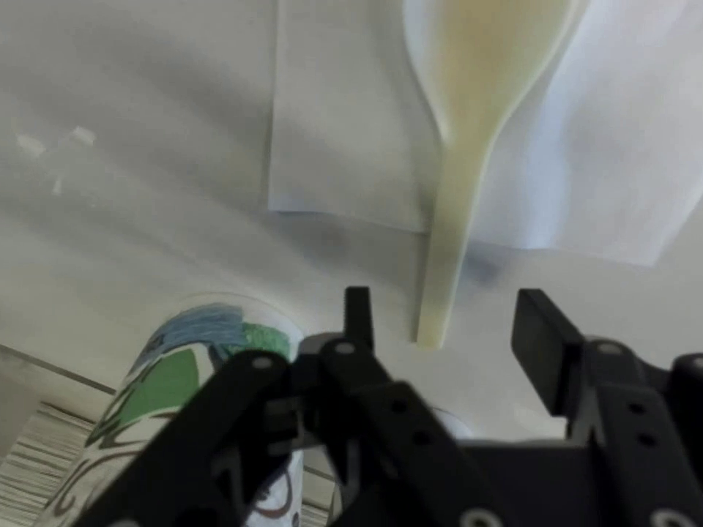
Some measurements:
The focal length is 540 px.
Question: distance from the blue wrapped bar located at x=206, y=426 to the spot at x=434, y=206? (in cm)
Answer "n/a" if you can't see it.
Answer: n/a

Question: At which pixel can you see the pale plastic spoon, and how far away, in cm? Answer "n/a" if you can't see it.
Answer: x=463, y=157, 14.7cm

